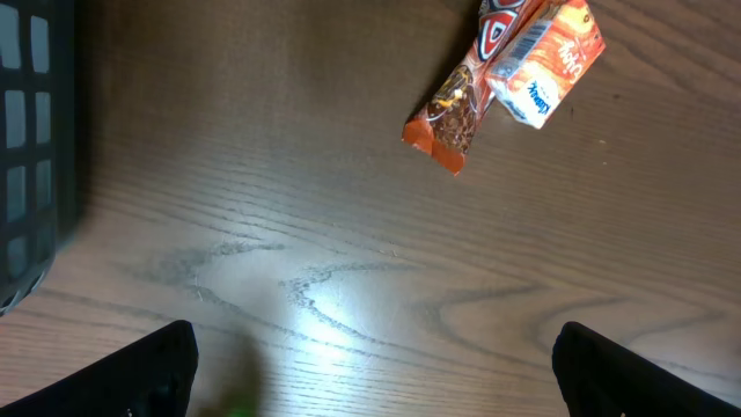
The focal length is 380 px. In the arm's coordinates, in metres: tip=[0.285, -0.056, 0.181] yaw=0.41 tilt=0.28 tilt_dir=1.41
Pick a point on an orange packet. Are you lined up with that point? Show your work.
Orange packet: at (441, 127)
Where the gripper would land: (331, 198)
Error right in the image ≈ 0.072 m
Error up in the image ≈ 0.053 m
Image right, in the arm's axes = (cos(yaw), sin(yaw)) = (cos(0.41), sin(0.41)) = (0.917, 0.399)
Image up, in the arm's axes = (-sin(yaw), cos(yaw)) = (-0.399, 0.917)
Move = error right × image right + error up × image up = 0.072 × (0.917, 0.399) + 0.053 × (-0.399, 0.917) = (0.045, 0.077) m
New position = tip + move = (0.285, -0.056) + (0.045, 0.077) = (0.330, 0.021) m
Length of the move = √(0.045² + 0.077²) = 0.089 m
Lined up (within 0.02 m)? 0.089 ≥ 0.02, so no
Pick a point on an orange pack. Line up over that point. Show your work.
Orange pack: at (547, 58)
Where the gripper would land: (331, 198)
Error right in the image ≈ 0.132 m
Error up in the image ≈ 0.096 m
Image right, in the arm's axes = (cos(yaw), sin(yaw)) = (cos(0.41), sin(0.41)) = (0.917, 0.399)
Image up, in the arm's axes = (-sin(yaw), cos(yaw)) = (-0.399, 0.917)
Move = error right × image right + error up × image up = 0.132 × (0.917, 0.399) + 0.096 × (-0.399, 0.917) = (0.083, 0.141) m
New position = tip + move = (0.285, -0.056) + (0.083, 0.141) = (0.368, 0.085) m
Length of the move = √(0.083² + 0.141²) = 0.164 m
Lined up before moving (within 0.02 m)? 0.164 ≥ 0.02, so no
